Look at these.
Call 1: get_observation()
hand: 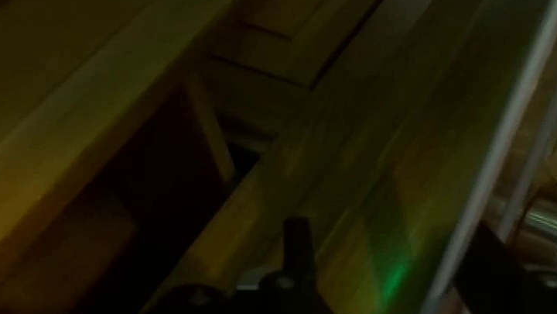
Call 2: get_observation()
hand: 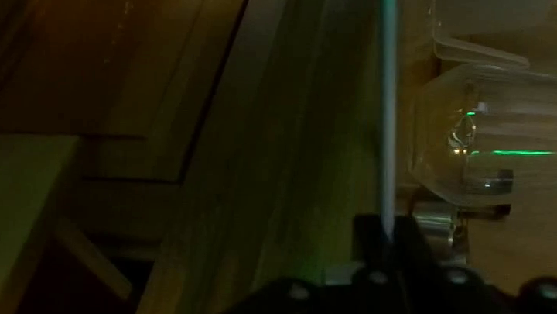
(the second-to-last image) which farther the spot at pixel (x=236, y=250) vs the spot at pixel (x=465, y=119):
The spot at pixel (x=236, y=250)
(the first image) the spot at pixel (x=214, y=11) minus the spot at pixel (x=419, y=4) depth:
-10.3 cm
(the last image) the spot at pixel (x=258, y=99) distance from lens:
31.5 cm
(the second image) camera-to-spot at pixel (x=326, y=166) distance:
22.4 cm
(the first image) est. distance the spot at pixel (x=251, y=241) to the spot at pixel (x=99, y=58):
9.3 cm
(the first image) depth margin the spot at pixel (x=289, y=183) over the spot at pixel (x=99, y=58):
4.4 cm
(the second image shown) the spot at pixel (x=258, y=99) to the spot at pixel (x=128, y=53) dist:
11.2 cm
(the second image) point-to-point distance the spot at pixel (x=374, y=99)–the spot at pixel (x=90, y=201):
16.7 cm
